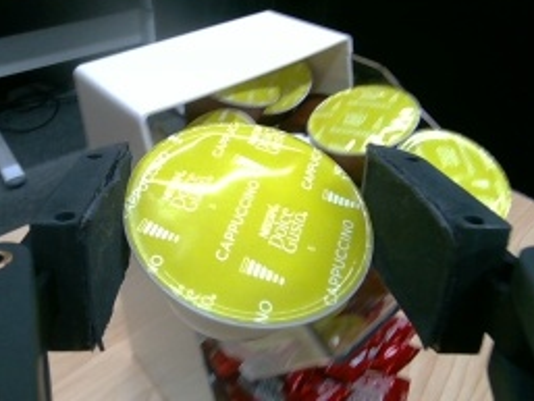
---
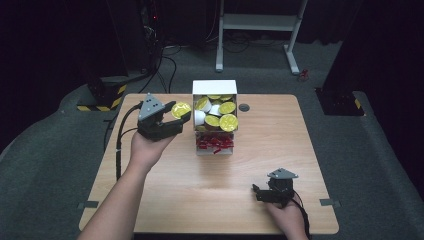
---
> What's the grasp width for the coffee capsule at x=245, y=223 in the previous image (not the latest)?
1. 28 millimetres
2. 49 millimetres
2
